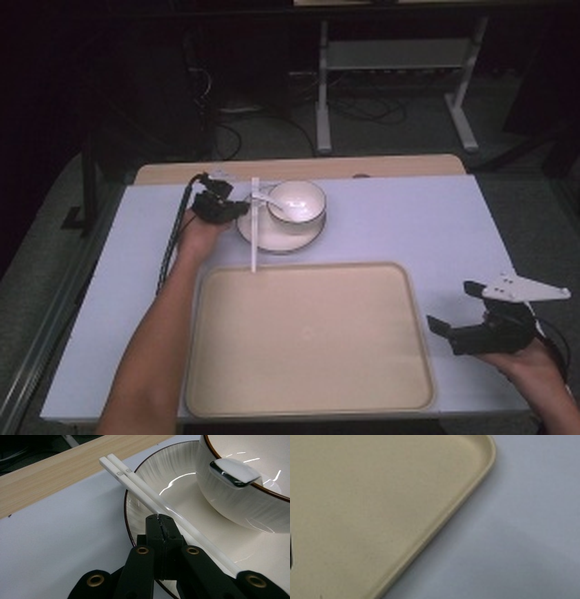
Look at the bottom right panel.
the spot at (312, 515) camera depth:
19 cm
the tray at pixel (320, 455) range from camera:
22 cm
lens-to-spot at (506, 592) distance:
17 cm
